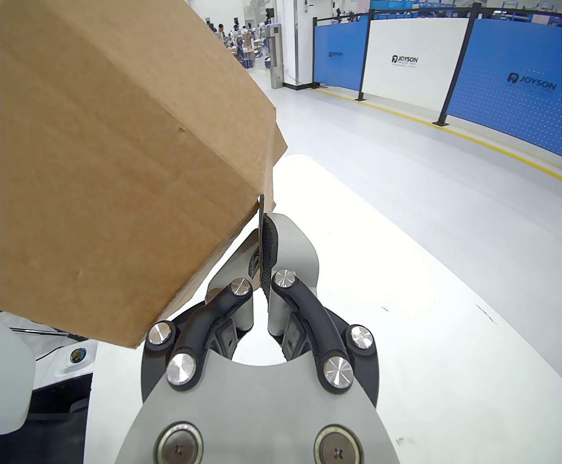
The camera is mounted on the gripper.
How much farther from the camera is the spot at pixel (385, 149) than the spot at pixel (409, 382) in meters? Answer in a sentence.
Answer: Depth difference is 1.88 meters.
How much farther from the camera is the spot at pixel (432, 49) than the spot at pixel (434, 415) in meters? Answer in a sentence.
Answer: Depth difference is 1.99 meters.
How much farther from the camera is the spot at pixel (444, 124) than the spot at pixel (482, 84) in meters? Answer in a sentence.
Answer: Depth difference is 0.46 meters.
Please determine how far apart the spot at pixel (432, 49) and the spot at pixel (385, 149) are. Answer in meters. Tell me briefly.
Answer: Around 1.41 meters, point to point.
